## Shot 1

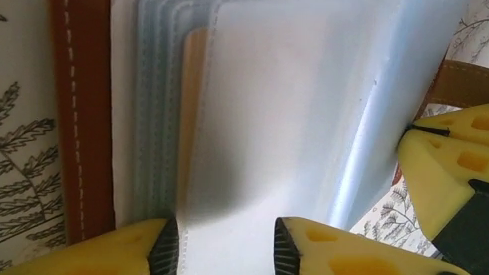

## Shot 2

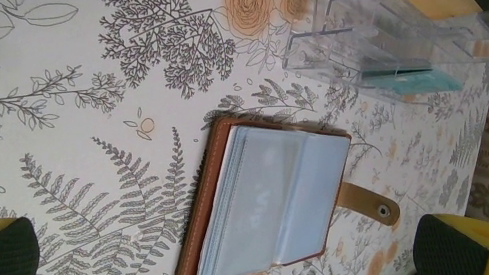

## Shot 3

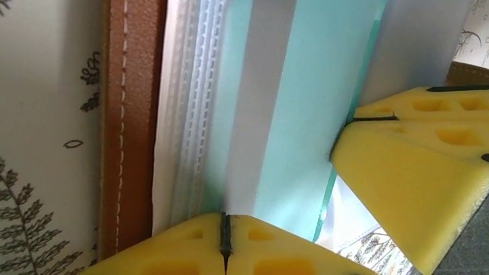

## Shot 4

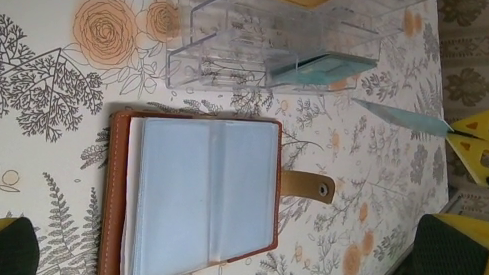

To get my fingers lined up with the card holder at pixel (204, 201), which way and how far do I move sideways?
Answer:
left by 0.4 in
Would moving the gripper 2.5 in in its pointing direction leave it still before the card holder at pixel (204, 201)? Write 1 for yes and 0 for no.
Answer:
1
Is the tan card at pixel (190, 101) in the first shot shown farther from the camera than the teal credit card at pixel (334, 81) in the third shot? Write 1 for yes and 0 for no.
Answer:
0
